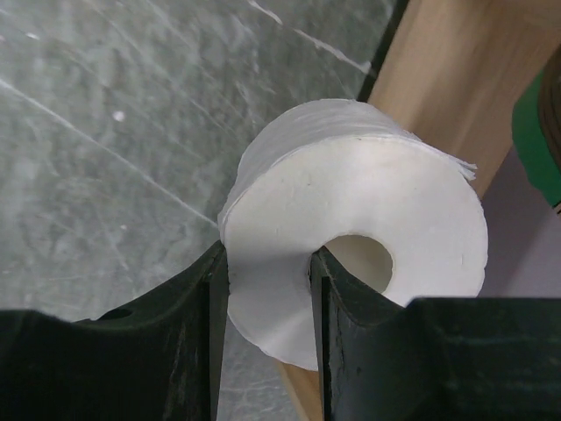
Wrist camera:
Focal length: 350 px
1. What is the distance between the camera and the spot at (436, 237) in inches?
5.2
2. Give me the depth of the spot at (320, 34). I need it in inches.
11.7
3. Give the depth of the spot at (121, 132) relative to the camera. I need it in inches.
10.6
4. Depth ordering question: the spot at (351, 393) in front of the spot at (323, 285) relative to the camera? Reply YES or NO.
YES
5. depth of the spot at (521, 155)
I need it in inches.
6.3
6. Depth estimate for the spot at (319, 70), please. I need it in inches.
12.3
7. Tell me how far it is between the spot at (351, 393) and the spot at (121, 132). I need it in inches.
10.3
